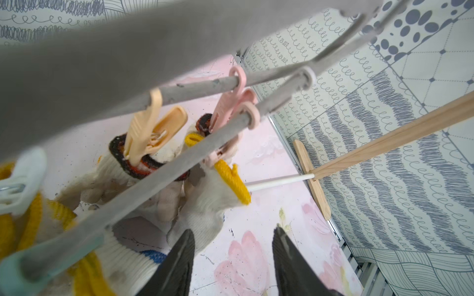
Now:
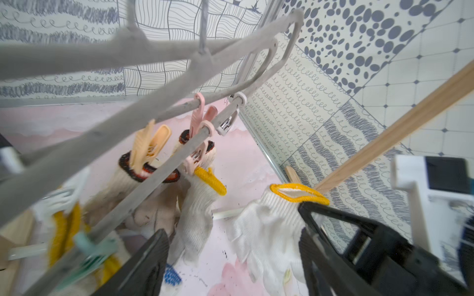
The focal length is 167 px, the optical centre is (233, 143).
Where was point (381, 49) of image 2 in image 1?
[449, 1]
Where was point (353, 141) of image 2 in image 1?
[379, 118]
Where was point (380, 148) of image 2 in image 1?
[418, 132]
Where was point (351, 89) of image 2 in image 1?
[391, 55]
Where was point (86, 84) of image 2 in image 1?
[57, 29]
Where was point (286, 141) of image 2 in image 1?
[298, 113]
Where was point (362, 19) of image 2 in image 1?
out of view
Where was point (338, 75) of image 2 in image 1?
[377, 35]
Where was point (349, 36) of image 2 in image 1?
out of view
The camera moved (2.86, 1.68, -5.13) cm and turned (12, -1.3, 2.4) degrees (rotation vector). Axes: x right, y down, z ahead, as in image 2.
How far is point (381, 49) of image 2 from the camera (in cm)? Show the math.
In image 1: (449, 1)
Lens distortion: small, but non-square pixels can throw off triangulation
Estimated depth ≈ 33.7 cm
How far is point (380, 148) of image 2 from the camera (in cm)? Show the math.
In image 1: (418, 132)
Lens distortion: small
With the camera's turn undone = (418, 132) rotated by (-12, 1.3, -2.4) degrees = (427, 159)
Disparity in x = 427 − 380 = 47 px
Pixels from centre = 427 − 233 = 194 px
Depth = (focal length × move right − pixels from centre × move ahead) ÷ disparity = (167 × 2.86 − 194 × (-5.13)) ÷ 47 = (477.62 − (-995.22)) ÷ 47 = 1472.84 ÷ 47 = 31.3 cm
